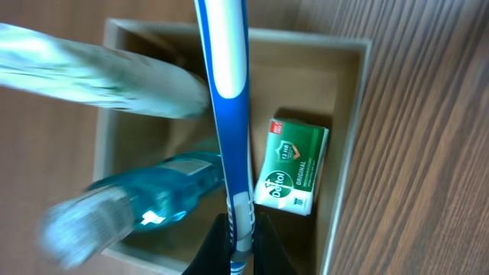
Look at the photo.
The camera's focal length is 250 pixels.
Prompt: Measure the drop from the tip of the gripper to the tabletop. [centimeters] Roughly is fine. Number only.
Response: 18

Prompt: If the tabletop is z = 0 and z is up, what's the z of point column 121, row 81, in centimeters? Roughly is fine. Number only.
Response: 16

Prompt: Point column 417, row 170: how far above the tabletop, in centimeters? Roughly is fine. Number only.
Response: 0

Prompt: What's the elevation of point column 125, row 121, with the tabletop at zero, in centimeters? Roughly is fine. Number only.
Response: 7

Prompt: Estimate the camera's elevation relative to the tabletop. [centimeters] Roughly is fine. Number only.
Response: 27

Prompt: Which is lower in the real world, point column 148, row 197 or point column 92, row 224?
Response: point column 148, row 197

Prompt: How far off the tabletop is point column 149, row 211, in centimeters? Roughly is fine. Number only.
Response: 14

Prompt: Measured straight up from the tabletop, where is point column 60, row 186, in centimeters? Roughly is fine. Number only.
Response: 0

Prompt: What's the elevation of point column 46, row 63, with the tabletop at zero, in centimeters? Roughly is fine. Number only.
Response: 19

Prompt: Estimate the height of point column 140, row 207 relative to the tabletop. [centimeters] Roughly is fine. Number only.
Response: 14

